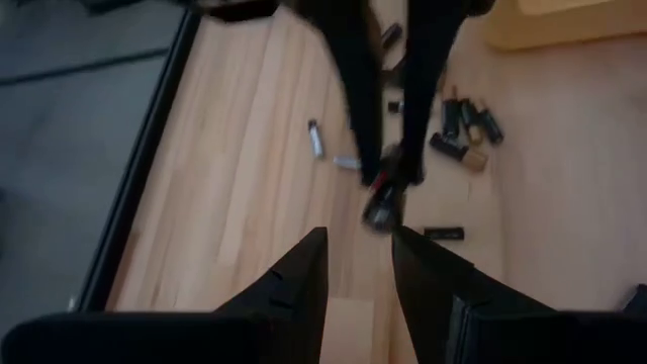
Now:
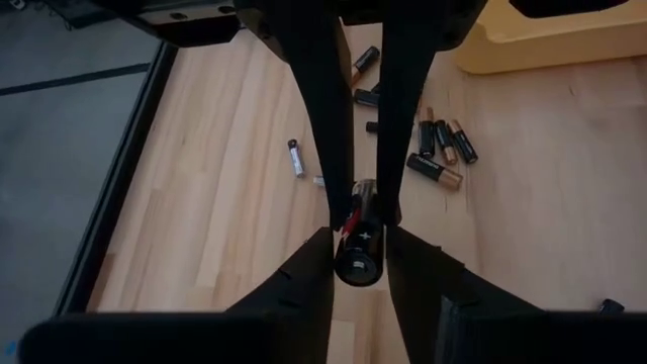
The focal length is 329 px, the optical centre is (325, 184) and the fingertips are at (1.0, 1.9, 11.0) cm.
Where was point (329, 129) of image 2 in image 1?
[358, 94]
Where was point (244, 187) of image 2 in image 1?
[263, 168]
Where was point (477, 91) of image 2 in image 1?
[506, 68]
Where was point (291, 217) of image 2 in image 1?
[311, 198]
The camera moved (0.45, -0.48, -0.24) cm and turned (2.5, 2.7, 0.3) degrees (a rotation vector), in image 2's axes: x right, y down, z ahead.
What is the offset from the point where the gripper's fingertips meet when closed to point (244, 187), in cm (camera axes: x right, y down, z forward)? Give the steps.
In image 1: (263, 168)
Lens distortion: small
Corrected for the turn = (263, 168) rotated by (-2.5, -2.7, -0.3) degrees = (247, 183)
Parallax in y = 183 − 187 = -4 px, too small to triangulate
Estimated depth ≈ 34.7 cm
Right of the camera ≈ -8.7 cm
Down from the camera ≈ 0.3 cm
Offset = (right, down, depth) − fingertips = (-8.7, 0.3, 34.7) − (1.0, 1.9, 11.0) = (-9.7, -1.6, 23.7) cm
If I closed now, would that point be between the fingertips? no
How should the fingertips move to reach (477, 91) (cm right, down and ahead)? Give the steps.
In image 1: (506, 68)
Lens distortion: small
Corrected for the turn = (506, 68) rotated by (-2.5, -2.7, -0.3) degrees = (483, 86)
Parallax in x = 483 − 477 = 6 px, too small to triangulate
Estimated depth ≈ 30.9 cm
Right of the camera ≈ 14.4 cm
Down from the camera ≈ -8.9 cm
Offset = (right, down, depth) − fingertips = (14.4, -8.9, 30.9) − (1.0, 1.9, 11.0) = (13.4, -10.8, 19.9) cm
If I closed now, would that point be between the fingertips? no
